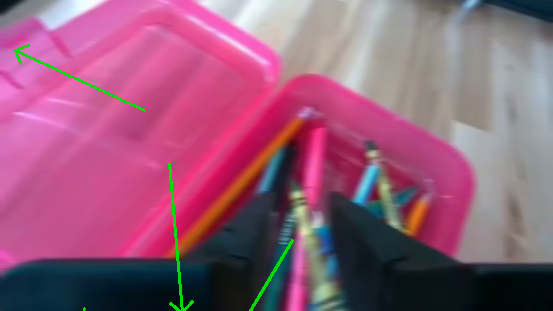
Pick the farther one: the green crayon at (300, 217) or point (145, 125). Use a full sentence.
Comparing point (145, 125) and the green crayon at (300, 217), the more distant object is point (145, 125).

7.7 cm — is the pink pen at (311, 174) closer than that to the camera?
no

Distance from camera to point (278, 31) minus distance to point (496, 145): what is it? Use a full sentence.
Taking point (496, 145) as the reference, point (278, 31) is farther away by 4.1 cm.

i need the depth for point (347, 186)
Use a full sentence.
Relative to the camera, point (347, 186) sits at a depth of 20.3 cm.

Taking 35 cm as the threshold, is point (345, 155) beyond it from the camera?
no

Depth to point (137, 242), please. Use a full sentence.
The distance from the camera to point (137, 242) is 16.5 cm.

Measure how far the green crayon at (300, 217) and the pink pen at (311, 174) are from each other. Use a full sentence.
Taking depth into account, the green crayon at (300, 217) and the pink pen at (311, 174) are 3.2 cm apart.

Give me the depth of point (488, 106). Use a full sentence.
Point (488, 106) appears at a camera distance of 25.6 cm.

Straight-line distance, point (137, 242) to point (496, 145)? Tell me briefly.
Straight-line distance, point (137, 242) to point (496, 145): 28.5 cm.

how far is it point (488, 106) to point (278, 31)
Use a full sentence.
Taking depth into account, point (488, 106) and point (278, 31) are 21.0 cm apart.

